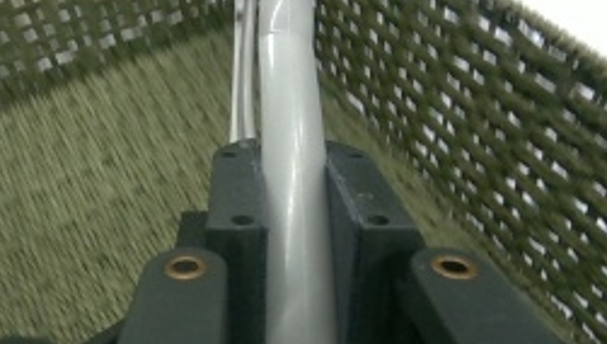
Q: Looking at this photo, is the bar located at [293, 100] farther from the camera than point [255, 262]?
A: Yes
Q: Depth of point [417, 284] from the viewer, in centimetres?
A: Approx. 7.1cm
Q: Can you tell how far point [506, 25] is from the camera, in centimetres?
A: Approx. 20.8cm
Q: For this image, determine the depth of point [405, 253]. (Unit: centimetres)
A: Approx. 7.9cm
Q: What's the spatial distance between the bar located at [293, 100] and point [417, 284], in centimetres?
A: Approx. 5.3cm
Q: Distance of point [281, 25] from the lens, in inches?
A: Approx. 4.9in
